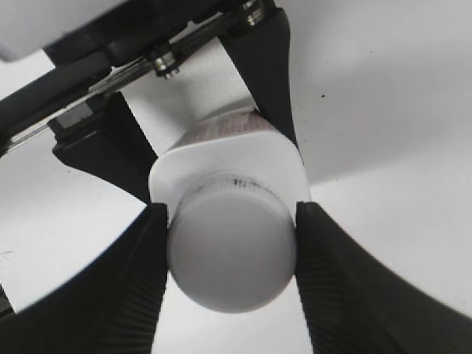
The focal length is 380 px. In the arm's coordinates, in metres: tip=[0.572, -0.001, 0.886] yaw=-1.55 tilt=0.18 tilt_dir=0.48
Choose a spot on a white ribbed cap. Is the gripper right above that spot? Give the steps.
White ribbed cap: pixel (230, 248)
Going straight down, the gripper lands at: (233, 232)
Gap right in the picture ≈ 0.001 m
Gap up in the picture ≈ 0.005 m (as if seen from straight overhead; perspective puts the point's pixel below the landing spot)
Picture right, in the arm's axes = (cos(yaw), sin(yaw)) = (cos(-1.55), sin(-1.55)) = (0.021, -1.000)
Picture up, in the arm's axes = (-sin(yaw), cos(yaw)) = (1.000, 0.021)
Move = gap right × picture right + gap up × picture up = 0.001 × (0.021, -1.000) + 0.005 × (1.000, 0.021) = (0.005, -0.001) m
Goal = tip + move = (0.572, -0.001) + (0.005, -0.001) = (0.577, -0.002) m
Length of the move = √(0.005² + (-0.001)²) = 0.005 m
Lined up (within 0.02 m)? 0.005 < 0.02, so yes
